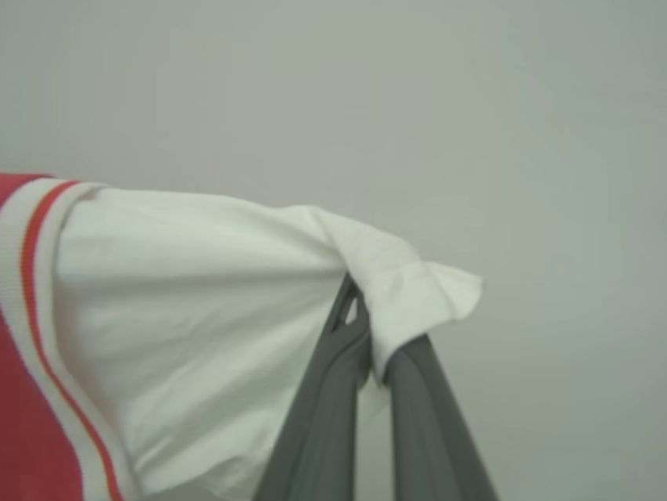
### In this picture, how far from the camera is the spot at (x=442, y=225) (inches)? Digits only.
13.5

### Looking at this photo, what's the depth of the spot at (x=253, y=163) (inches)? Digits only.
15.4

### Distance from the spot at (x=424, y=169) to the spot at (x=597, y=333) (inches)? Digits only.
9.1

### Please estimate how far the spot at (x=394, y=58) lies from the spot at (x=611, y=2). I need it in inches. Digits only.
7.8

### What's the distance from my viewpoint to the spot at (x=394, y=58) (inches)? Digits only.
13.8

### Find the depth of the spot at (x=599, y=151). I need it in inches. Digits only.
12.9

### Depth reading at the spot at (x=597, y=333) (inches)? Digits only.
13.5

